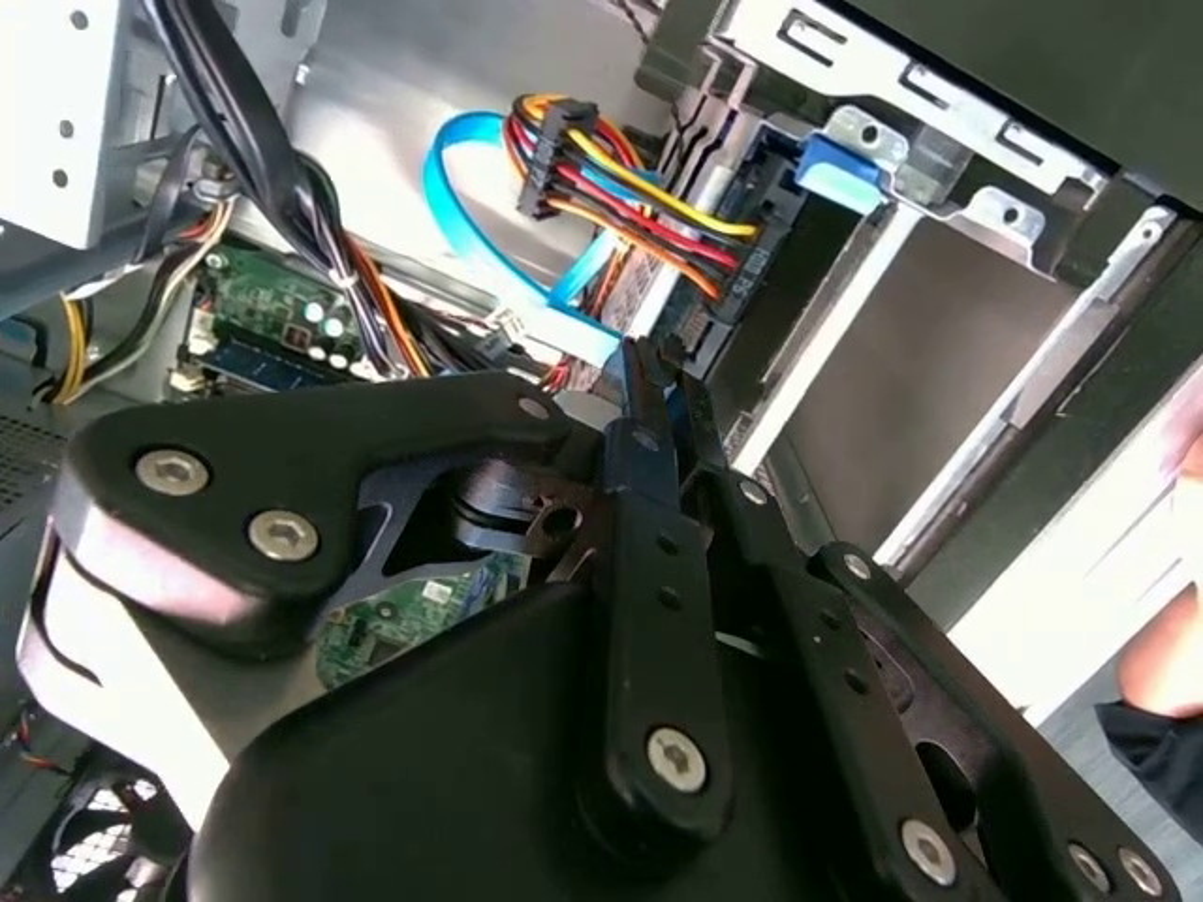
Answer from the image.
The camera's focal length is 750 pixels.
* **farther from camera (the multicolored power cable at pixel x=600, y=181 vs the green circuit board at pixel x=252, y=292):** The green circuit board
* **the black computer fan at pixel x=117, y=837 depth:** 32 cm
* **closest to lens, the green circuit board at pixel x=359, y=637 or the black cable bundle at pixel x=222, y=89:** The black cable bundle
